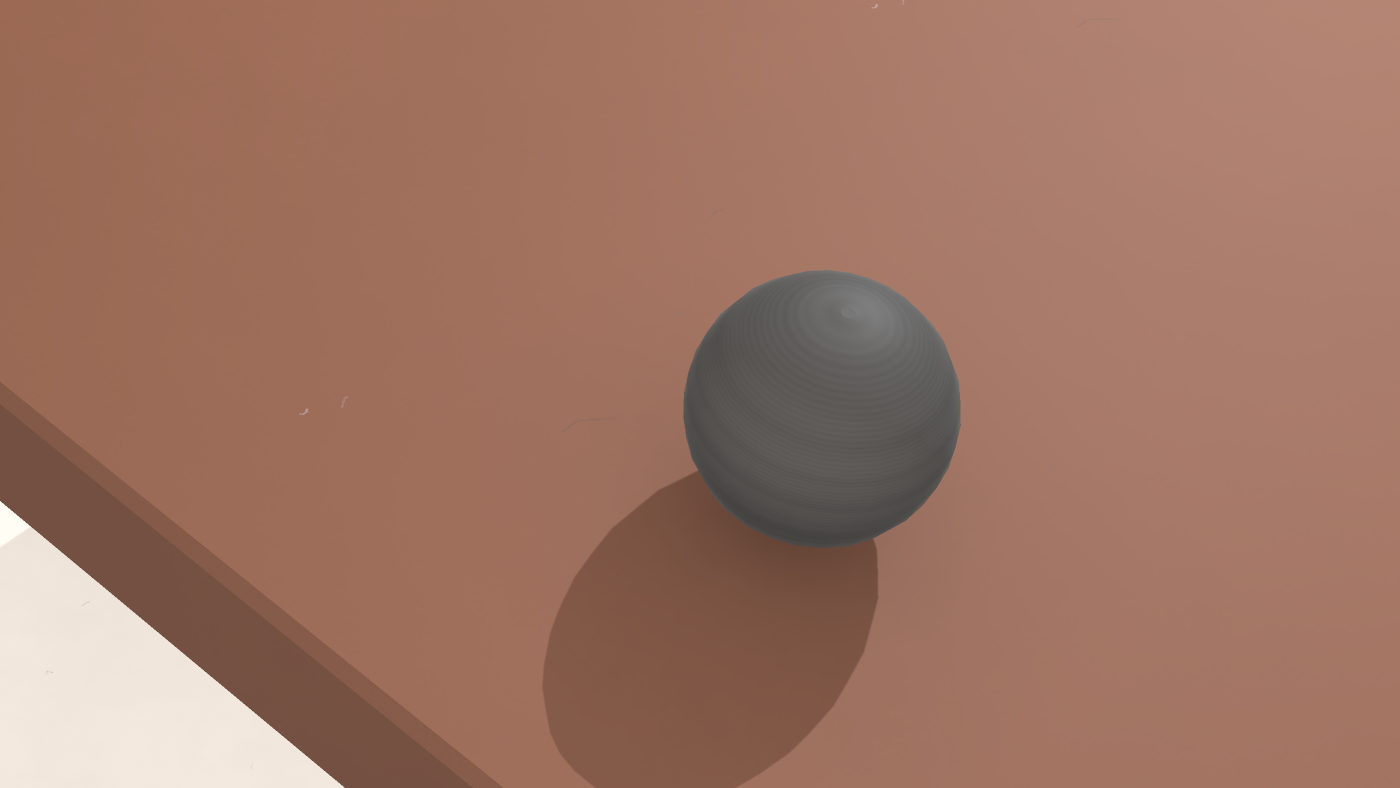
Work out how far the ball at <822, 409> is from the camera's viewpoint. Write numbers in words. thirty-six centimetres
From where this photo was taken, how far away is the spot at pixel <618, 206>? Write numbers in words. forty-three centimetres
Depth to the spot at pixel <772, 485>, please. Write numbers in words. thirty-six centimetres
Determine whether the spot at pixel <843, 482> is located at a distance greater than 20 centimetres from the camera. yes
